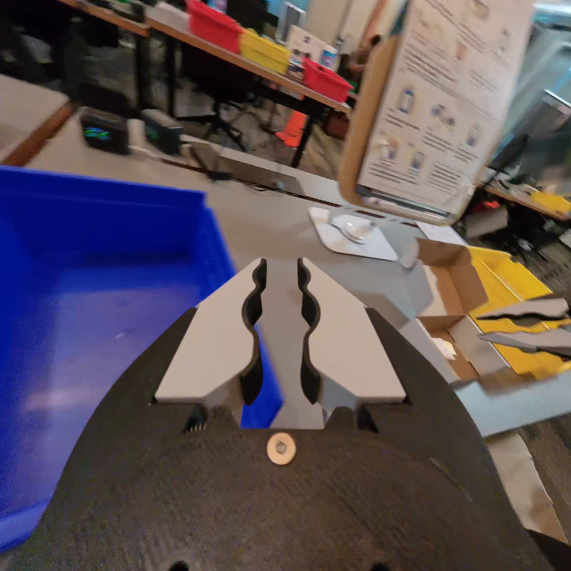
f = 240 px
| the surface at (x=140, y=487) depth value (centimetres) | 4.5 |
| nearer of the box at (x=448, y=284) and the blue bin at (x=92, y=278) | blue bin |
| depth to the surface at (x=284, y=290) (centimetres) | 40.6 |
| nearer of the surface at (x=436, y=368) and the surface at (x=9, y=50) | surface at (x=436, y=368) |
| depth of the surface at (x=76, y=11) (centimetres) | 112.5 |
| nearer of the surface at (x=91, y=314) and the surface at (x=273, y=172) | surface at (x=91, y=314) |
